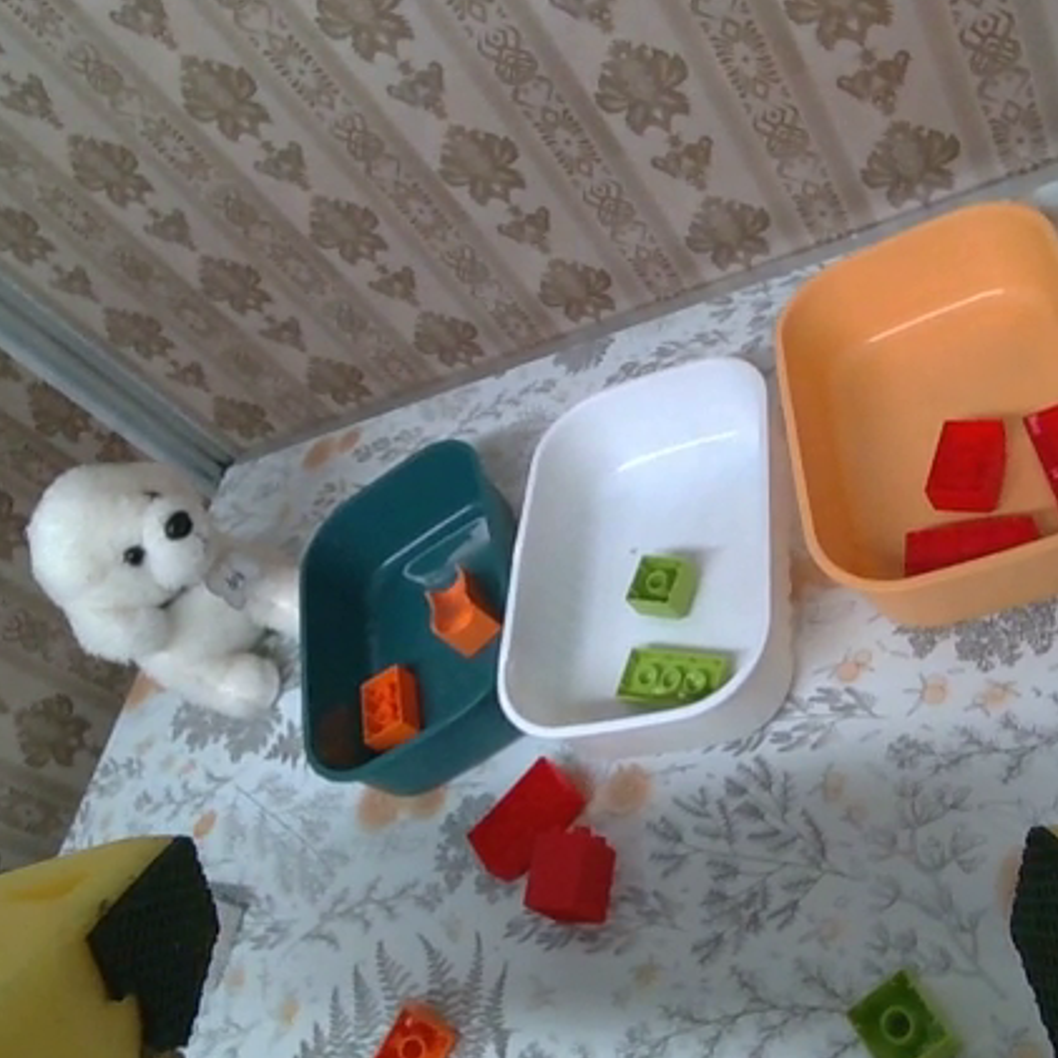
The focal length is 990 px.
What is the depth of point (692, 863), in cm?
50.2
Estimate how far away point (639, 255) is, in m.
0.785
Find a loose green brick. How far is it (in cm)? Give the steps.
Location: (900, 1026)
Endpoints: (873, 1054), (934, 1008)
Span in the image = √((934 - 873)² + (1054 - 1008)²) = 76 px
Actual span ≈ 3.1 cm
Depth = focal length × actual span / span in the image = 990 × 3.1 / 76 = 40.4 cm
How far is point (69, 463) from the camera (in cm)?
95.7
